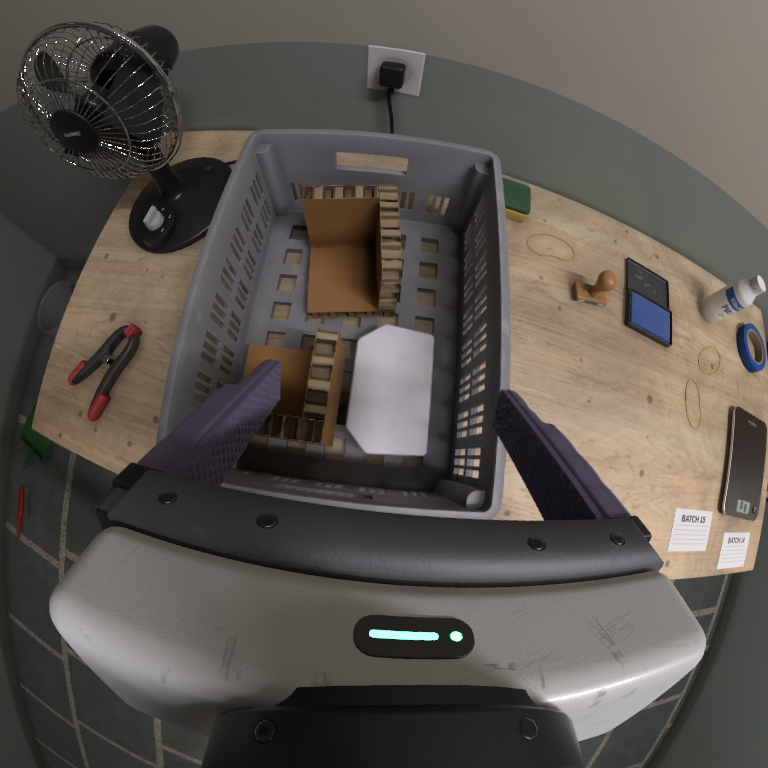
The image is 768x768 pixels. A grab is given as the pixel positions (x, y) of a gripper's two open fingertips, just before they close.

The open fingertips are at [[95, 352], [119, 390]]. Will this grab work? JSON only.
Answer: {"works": true}

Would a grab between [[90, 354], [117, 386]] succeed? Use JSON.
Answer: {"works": true}

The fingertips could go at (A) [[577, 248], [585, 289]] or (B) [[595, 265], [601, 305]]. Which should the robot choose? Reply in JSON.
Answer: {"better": "B", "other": "misses"}

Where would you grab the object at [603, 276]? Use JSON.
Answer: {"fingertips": [[582, 268], [619, 300]]}

